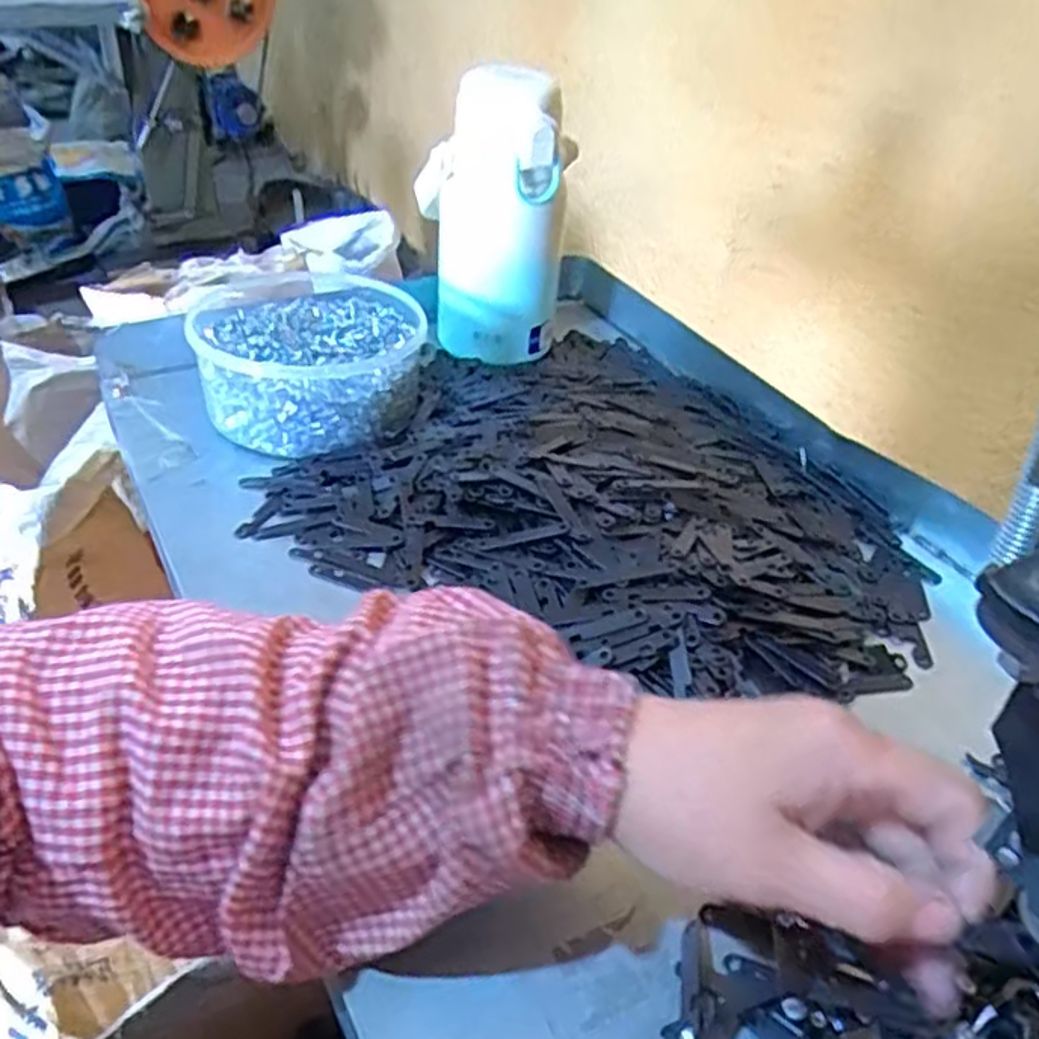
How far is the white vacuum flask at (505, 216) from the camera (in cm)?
64.9
